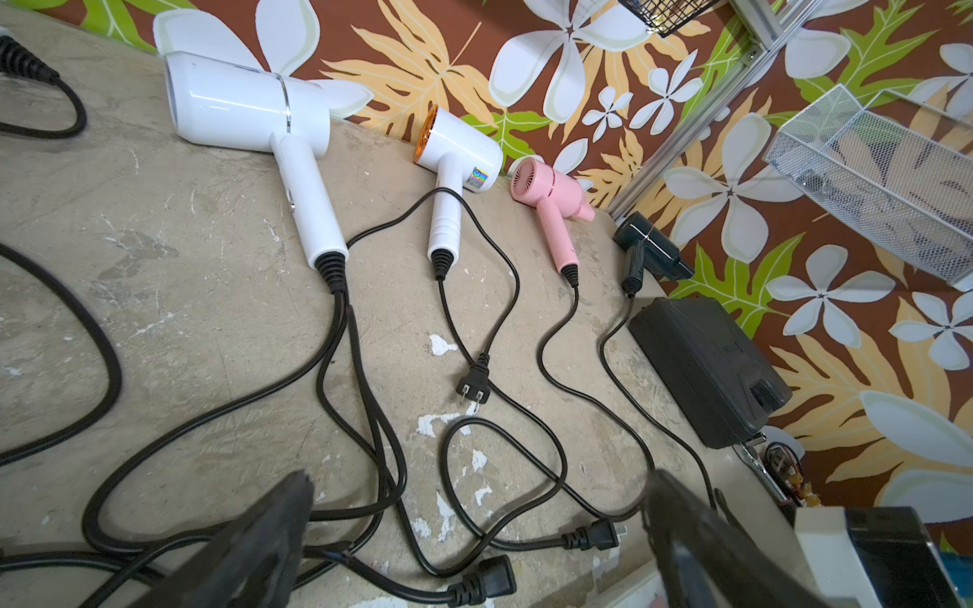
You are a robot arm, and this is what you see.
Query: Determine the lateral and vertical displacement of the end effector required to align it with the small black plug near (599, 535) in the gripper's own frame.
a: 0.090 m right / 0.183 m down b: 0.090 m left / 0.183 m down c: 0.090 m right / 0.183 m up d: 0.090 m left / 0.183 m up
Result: a
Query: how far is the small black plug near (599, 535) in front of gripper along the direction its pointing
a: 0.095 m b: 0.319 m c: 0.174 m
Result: a
